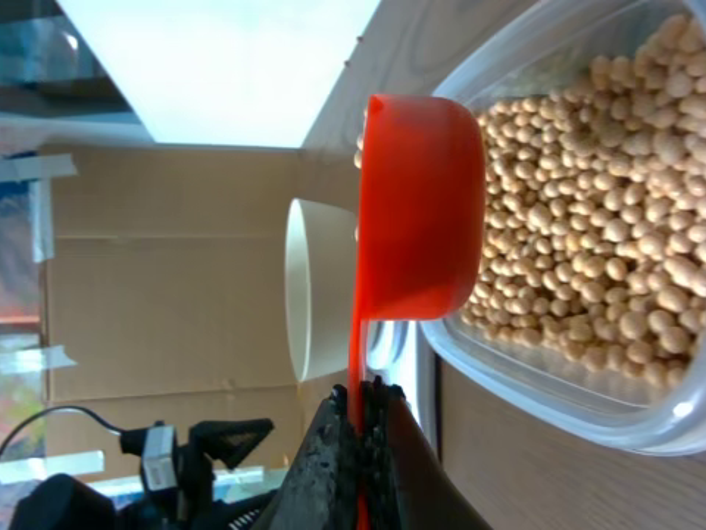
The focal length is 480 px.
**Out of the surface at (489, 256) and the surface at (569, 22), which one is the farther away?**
the surface at (489, 256)

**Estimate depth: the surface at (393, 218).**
3.8 inches

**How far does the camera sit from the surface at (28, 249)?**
43.6 inches

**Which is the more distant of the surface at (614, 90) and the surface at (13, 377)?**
the surface at (13, 377)

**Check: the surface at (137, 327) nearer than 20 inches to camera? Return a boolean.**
false

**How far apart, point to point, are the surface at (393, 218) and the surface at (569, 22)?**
3.3 inches

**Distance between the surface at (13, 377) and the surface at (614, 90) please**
52.7 inches

